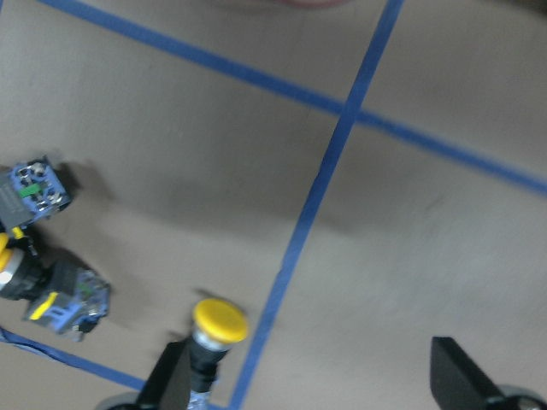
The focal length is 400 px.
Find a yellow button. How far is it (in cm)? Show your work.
Location: (217, 318)
Edge pixels: (195, 308), (247, 334)
Size in the image = √((247 - 195)² + (334 - 308)²) = 58 px
Actual size ≈ 4.0 cm
Depth = focal length × actual size / size in the image = 400 × 4.0 / 58 = 27.6 cm
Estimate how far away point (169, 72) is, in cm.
24.7
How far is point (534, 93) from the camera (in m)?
0.248
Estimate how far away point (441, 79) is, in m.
0.247
